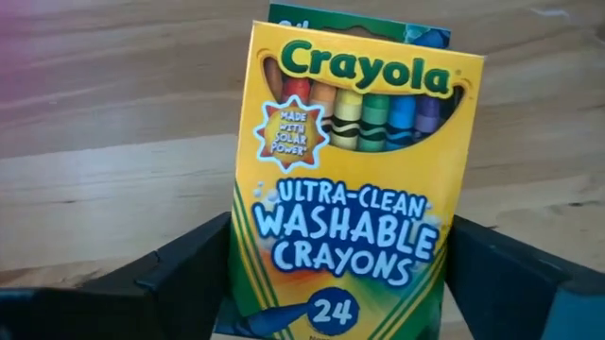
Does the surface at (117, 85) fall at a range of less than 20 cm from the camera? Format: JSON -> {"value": true}
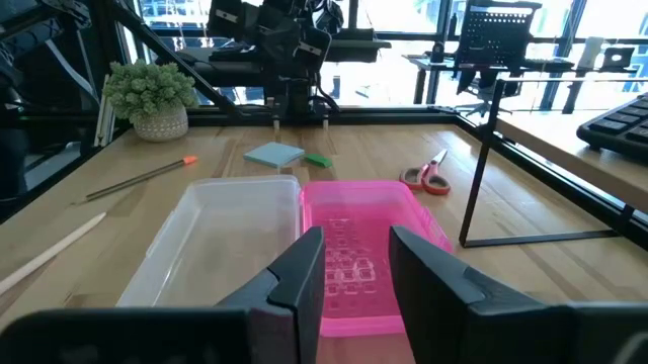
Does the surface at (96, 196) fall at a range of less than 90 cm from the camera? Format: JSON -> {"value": true}
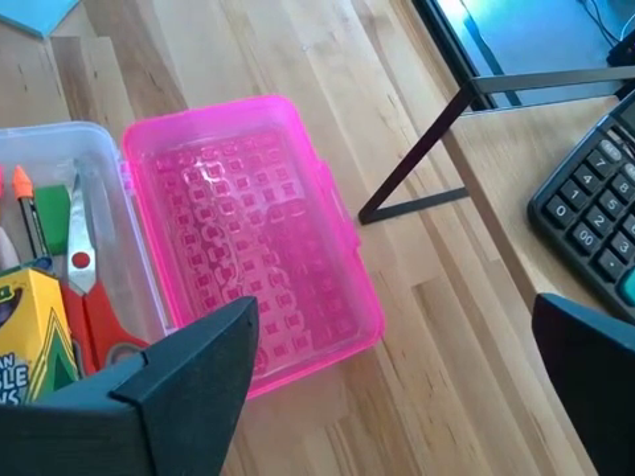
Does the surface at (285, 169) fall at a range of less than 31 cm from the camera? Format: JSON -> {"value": false}
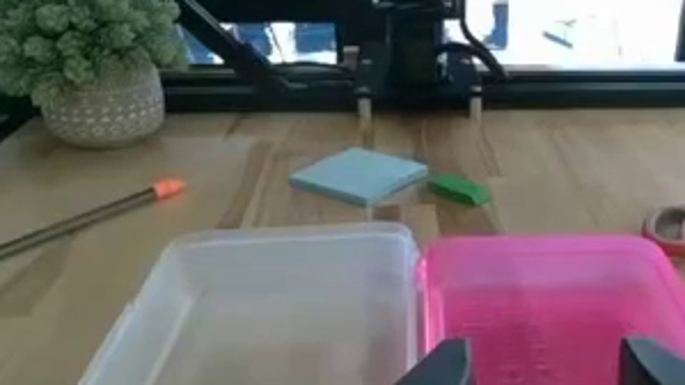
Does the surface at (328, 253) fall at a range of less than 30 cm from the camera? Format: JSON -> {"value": false}
